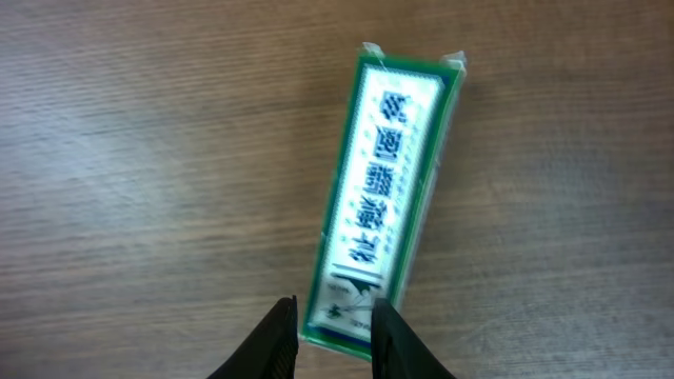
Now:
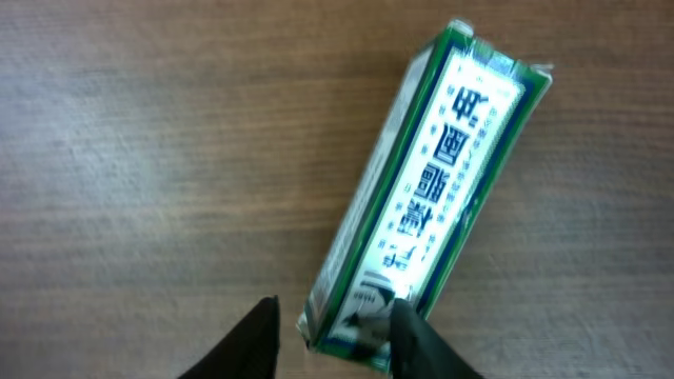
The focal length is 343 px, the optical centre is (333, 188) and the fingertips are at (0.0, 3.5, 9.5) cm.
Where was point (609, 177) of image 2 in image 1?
[572, 181]
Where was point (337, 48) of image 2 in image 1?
[320, 78]
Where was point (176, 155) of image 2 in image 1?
[181, 184]
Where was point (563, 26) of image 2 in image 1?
[523, 47]
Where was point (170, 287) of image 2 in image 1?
[184, 304]
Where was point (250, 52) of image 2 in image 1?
[242, 86]
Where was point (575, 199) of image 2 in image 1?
[543, 202]
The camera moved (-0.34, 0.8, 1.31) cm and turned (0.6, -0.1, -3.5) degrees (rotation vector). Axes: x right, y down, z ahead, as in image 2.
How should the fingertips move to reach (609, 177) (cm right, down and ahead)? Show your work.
Match in image 1: (572, 181)
Lens distortion: small
With the camera's turn undone = (572, 181) rotated by (-0.6, 0.1, 3.5) degrees = (573, 199)
Disparity in x = 573 − 609 = -36 px
Pixels from centre = 573 − 333 = 240 px
Depth = (focal length × move right − pixels from centre × move ahead) / disparity = (343 × (-0.34) − 240 × 1.31) / (-36) = (-116.62 − 314.4) / (-36) = -431.02 / (-36) = 12.0 cm
Right of the camera = (x − centre x) × depth / focal length = (609 − 333) × 12.0 / 343 = 9.7 cm
Down from the camera = (y − centre y) × depth / focal length = (177 − 188) × 12.0 / 343 = -0.4 cm
Offset = (right, down, depth) − fingertips = (9.7, -0.4, 12.0) − (0.0, 3.5, 9.5) = (9.7, -3.9, 2.5) cm
Between the fingers? no
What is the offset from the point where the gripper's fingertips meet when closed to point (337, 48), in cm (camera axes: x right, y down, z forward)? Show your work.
Match in image 1: (320, 78)
Lens distortion: small
With the camera's turn undone = (320, 78) rotated by (-0.6, 0.1, 3.5) degrees = (327, 81)
Disparity in y = 81 − 48 = 33 px
Pixels from centre = 81 − 188 = -107 px
Depth = (focal length × move down − pixels from centre × move ahead) / disparity = (343 × 0.8 − (-107) × 1.31) / 33 = (274.4 − (-140.17)) / 33 = 414.57 / 33 = 12.6 cm
Right of the camera = (x − centre x) × depth / focal length = (337 − 333) × 12.6 / 343 = 0.1 cm
Down from the camera = (y − centre y) × depth / focal length = (48 − 188) × 12.6 / 343 = -5.1 cm
Offset = (right, down, depth) − fingertips = (0.1, -5.1, 12.6) − (0.0, 3.5, 9.5) = (0.1, -8.6, 3.1) cm
Between the fingers? no
